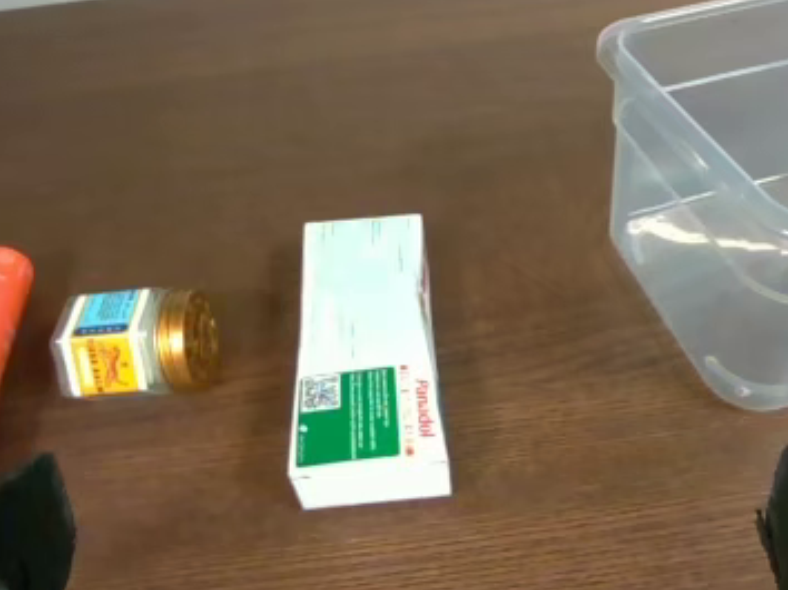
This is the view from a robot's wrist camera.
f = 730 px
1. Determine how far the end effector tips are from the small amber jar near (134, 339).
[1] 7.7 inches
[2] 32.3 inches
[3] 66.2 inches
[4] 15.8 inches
[1] 7.7 inches
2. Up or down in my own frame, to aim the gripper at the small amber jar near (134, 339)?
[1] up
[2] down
[2] down
